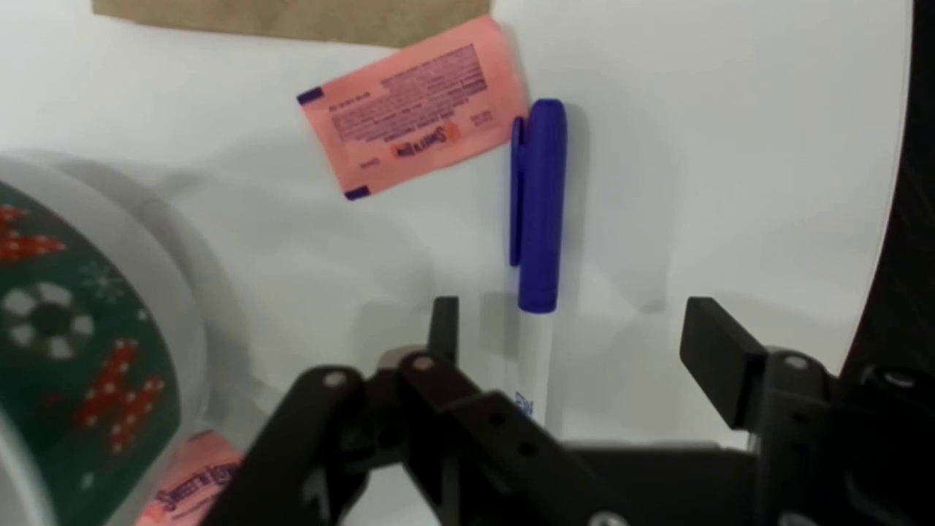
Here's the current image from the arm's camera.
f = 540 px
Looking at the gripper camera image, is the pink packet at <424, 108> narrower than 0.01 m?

no

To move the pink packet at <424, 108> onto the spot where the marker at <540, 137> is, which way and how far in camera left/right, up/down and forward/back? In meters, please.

0.033 m right, then 0.010 m down, then 0.005 m back

